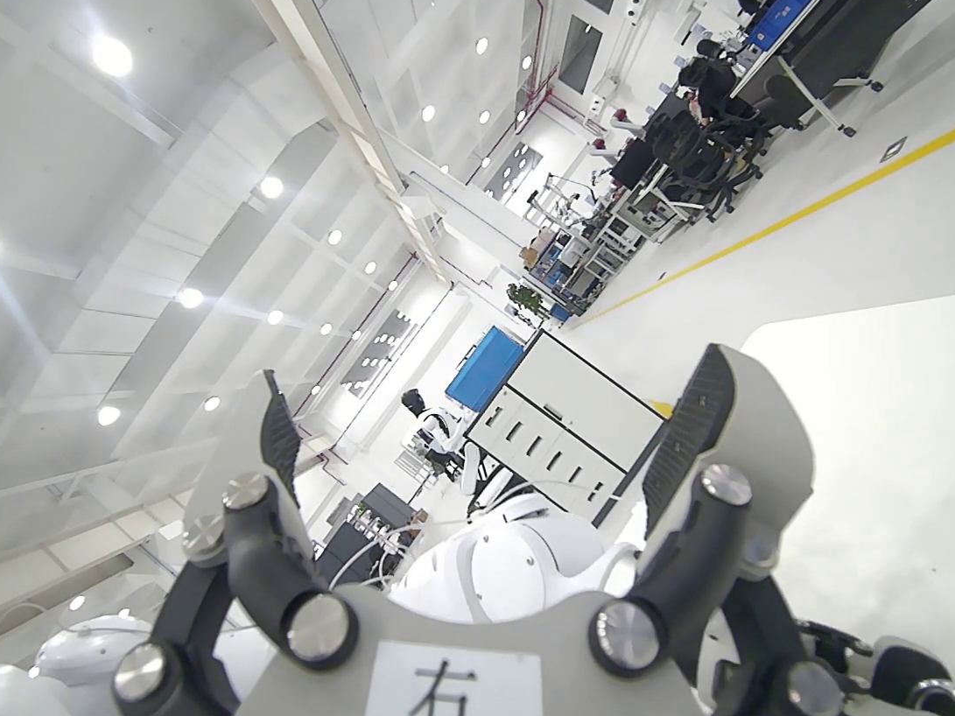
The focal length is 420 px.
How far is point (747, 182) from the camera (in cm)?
391.7
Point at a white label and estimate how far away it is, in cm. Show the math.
Position in the image: (435, 698)
Endpoints: (369, 692), (542, 709)
Size in the image = √((542 − 369)² + (709 − 692)²) = 174 px
True size ≈ 2.4 cm
Distance = focal length × true size ÷ size in the image = 420 × 2.4 ÷ 174 = 5.8 cm
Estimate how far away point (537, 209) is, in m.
6.93
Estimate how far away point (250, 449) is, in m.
0.10
